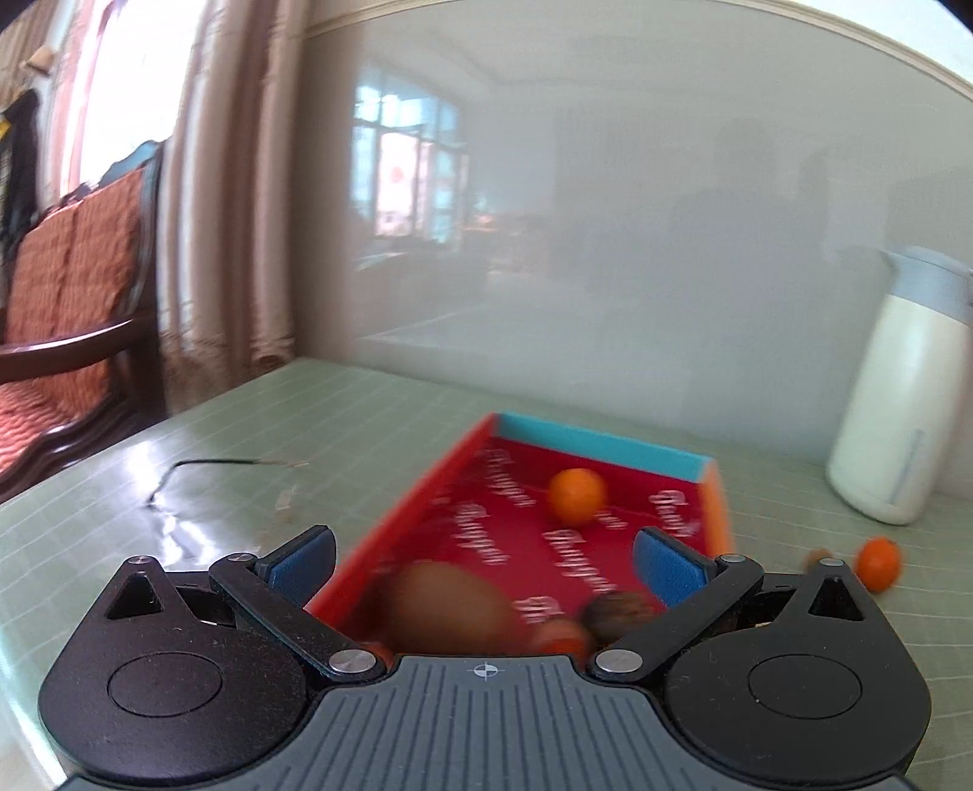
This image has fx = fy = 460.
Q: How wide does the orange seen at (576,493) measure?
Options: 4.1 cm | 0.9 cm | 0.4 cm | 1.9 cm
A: 4.1 cm
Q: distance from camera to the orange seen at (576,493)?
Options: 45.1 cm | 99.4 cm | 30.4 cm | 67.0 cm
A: 30.4 cm
